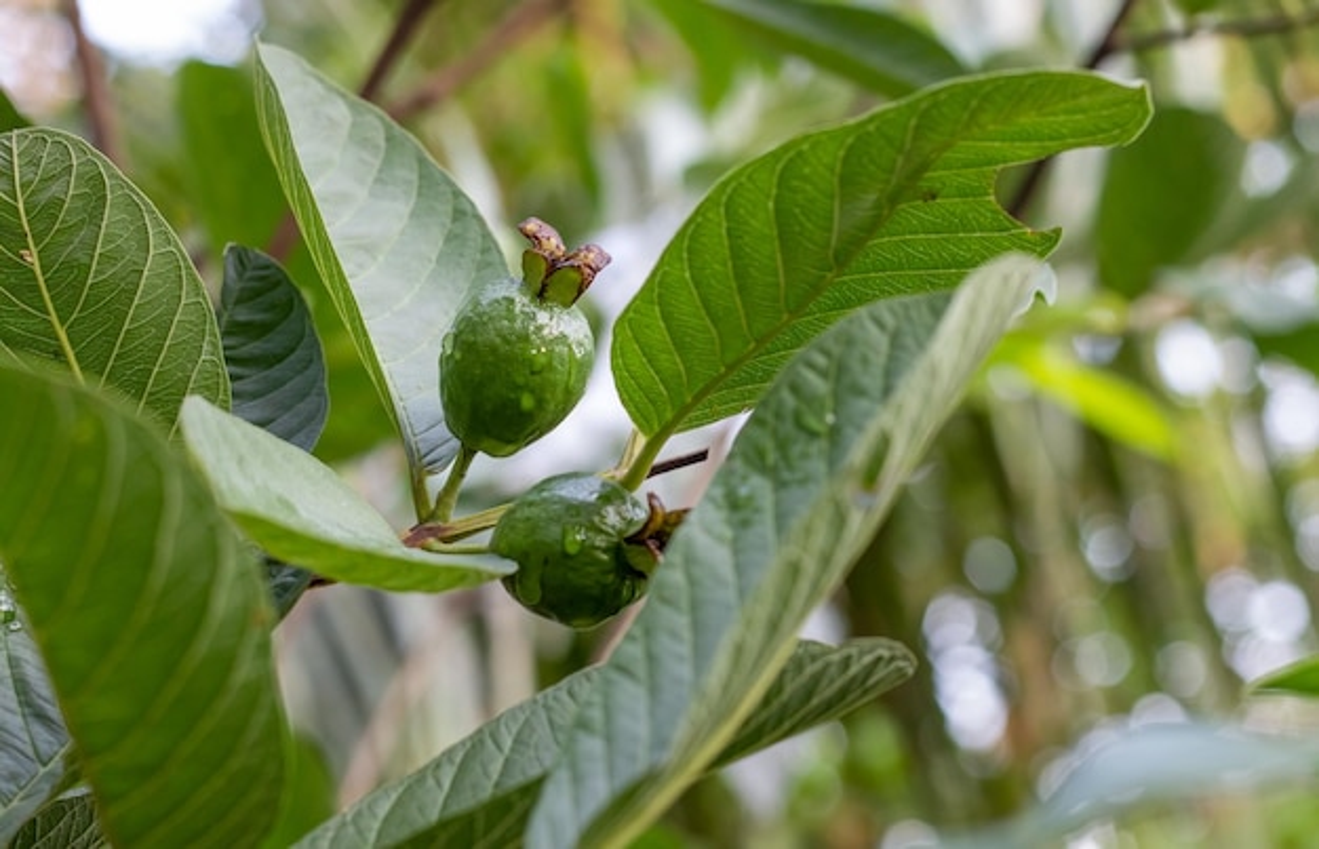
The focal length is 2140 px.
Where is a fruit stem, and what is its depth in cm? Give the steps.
Location: (451, 485)
Endpoints: (435, 521), (468, 449)
Size in the image = √((468 − 435)² + (521 − 449)²) = 79 px
Actual size ≈ 1.5 cm
Depth = focal length × actual size / size in the image = 2140 × 1.5 / 79 = 40.6 cm
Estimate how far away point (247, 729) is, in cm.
31.8
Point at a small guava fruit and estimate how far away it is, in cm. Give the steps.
Location: (521, 348)
Endpoints: (475, 449), (561, 241)
Size in the image = √((561 − 475)² + (449 − 241)²) = 225 px
Actual size ≈ 4.1 cm
Depth = focal length × actual size / size in the image = 2140 × 4.1 / 225 = 39.0 cm
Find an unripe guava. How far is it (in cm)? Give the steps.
Location: (576, 548)
Endpoints: (506, 512), (645, 586)
Size in the image = √((645 − 506)² + (586 − 512)²) = 157 px
Actual size ≈ 2.7 cm
Depth = focal length × actual size / size in the image = 2140 × 2.7 / 157 = 36.8 cm
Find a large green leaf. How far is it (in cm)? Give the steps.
Location: (845, 232)
Endpoints: (614, 371), (1107, 81)
Size in the image = √((1107 − 614)² + (371 − 81)²) = 572 px
Actual size ≈ 10.2 cm
Depth = focal length × actual size / size in the image = 2140 × 10.2 / 572 = 38.2 cm
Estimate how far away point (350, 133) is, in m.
0.436
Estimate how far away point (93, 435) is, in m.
0.297
